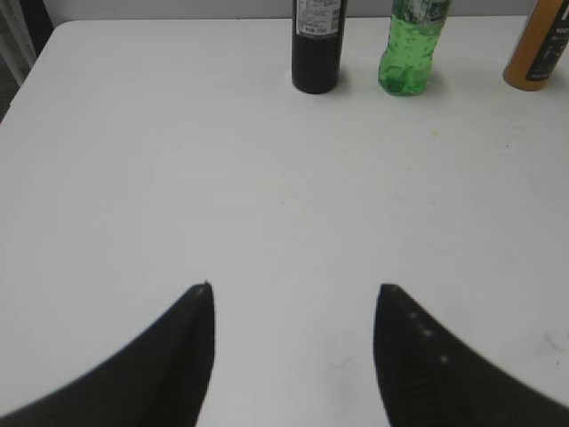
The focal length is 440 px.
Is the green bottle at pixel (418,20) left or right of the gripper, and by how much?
Right: 13.5 cm
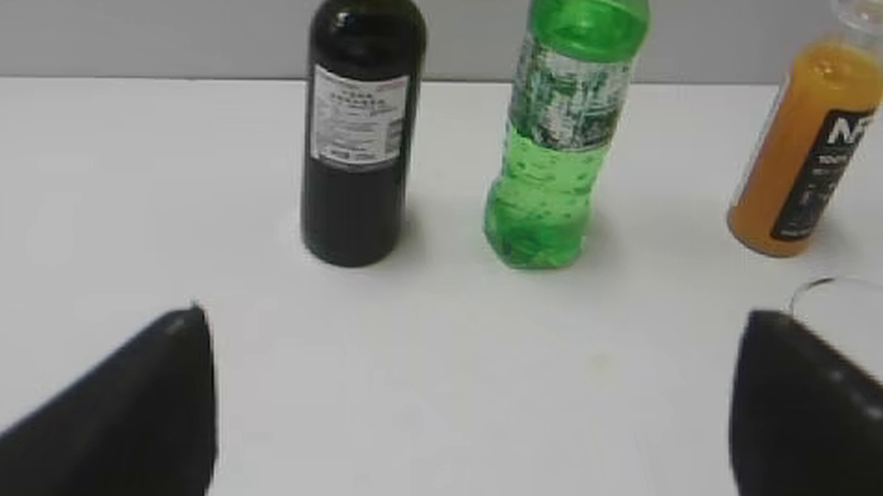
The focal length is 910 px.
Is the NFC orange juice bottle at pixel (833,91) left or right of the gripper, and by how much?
Right: 20.1 cm
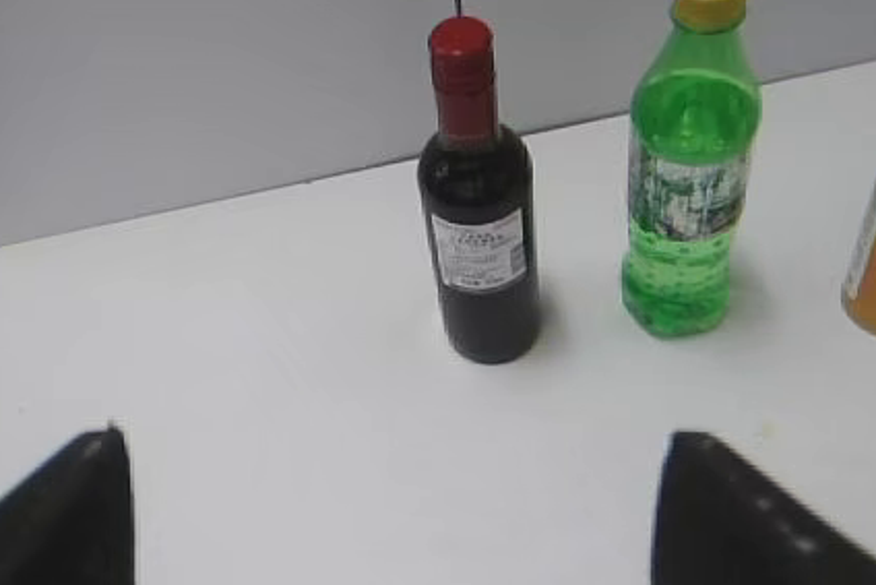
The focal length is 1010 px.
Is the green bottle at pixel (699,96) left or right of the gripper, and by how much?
Right: 15.0 cm
